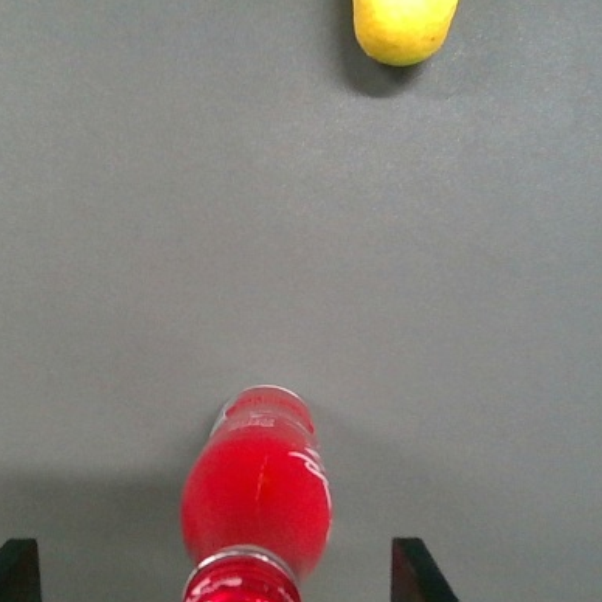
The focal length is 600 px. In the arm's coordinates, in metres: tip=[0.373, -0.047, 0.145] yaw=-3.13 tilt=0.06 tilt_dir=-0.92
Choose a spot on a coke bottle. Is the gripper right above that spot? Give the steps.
Coke bottle: pixel (255, 553)
Where the gripper would land: (208, 550)
Gap right in the picture ≈ 0.012 m
Gap up in the picture ≈ 0.005 m
Picture right, in the arm's axes = (cos(yaw), sin(yaw)) = (cos(-3.13), sin(-3.13)) = (-1.000, -0.012)
Picture up, in the arm's axes = (-sin(yaw), cos(yaw)) = (0.012, -1.000)
Move = gap right × picture right + gap up × picture up = 0.012 × (-1.000, -0.012) + 0.005 × (0.012, -1.000) = (-0.012, -0.005) m
Goal = tip + move = (0.373, -0.047) + (-0.012, -0.005) = (0.361, -0.052) m
Length of the move = √((-0.012)² + (-0.005)²) = 0.013 m
Lined up (within 0.02 m)? 0.013 < 0.02, so yes
